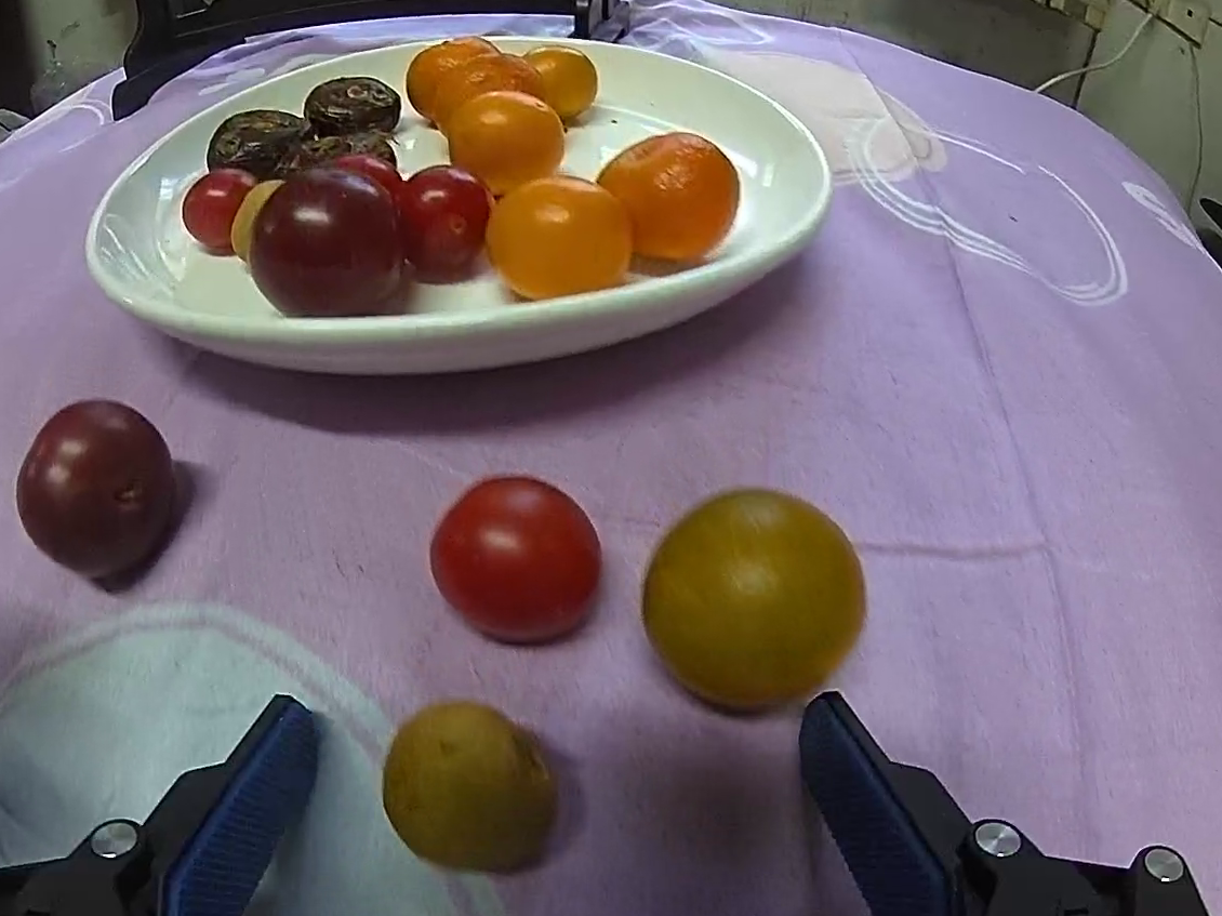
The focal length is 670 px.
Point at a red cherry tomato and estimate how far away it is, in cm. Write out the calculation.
Pixel: (516, 557)
Endpoints: (458, 499), (581, 622)
Size in pixels = sqrt((581 - 458)^2 + (622 - 499)^2) = 174 px
Real size ≈ 3.1 cm
Depth = focal length * real size / size in pixels = 670 * 3.1 / 174 = 11.9 cm
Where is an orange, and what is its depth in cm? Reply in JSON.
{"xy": [558, 235], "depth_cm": 15.2}
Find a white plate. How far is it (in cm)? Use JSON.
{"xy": [426, 342], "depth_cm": 12.5}
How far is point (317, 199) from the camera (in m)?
0.140
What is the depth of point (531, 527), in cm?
11.6
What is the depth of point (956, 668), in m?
0.123
